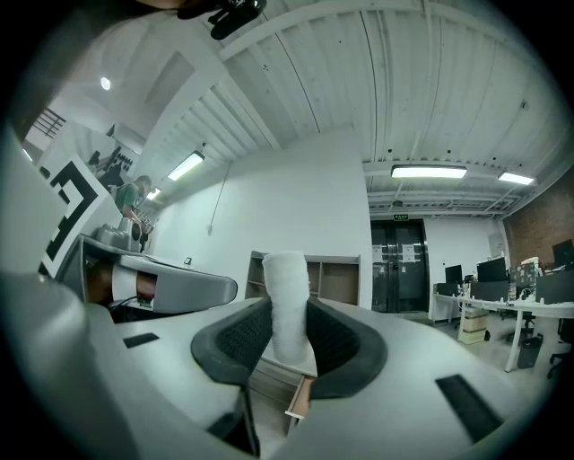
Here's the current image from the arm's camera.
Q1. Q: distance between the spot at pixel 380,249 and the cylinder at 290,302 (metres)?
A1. approximately 4.13 m

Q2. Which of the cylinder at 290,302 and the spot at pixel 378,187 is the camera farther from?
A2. the spot at pixel 378,187

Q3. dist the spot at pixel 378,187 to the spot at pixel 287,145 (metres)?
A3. approximately 1.96 m

